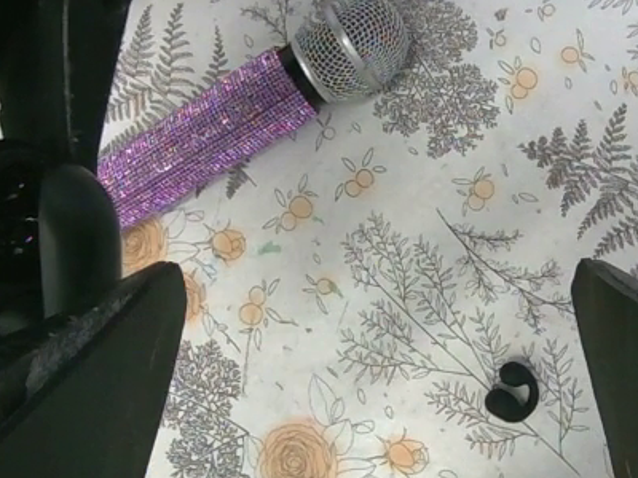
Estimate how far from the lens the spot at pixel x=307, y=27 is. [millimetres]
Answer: 323 millimetres
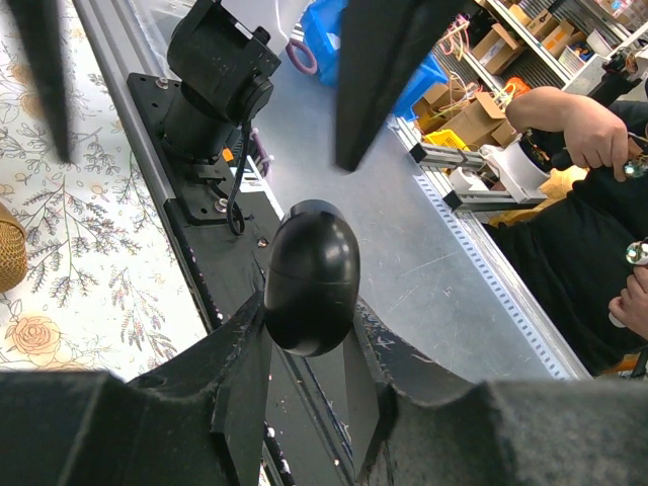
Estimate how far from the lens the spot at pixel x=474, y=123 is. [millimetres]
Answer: 3134 millimetres
